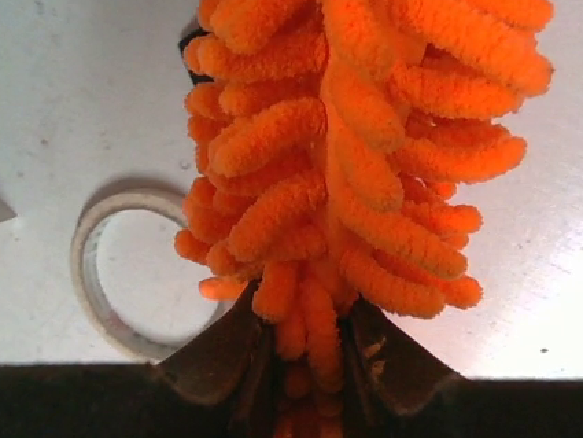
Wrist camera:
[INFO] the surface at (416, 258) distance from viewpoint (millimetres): 103
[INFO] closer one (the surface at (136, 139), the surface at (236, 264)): surface at (236, 264)
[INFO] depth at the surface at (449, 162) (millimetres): 103
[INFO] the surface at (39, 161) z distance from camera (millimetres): 275
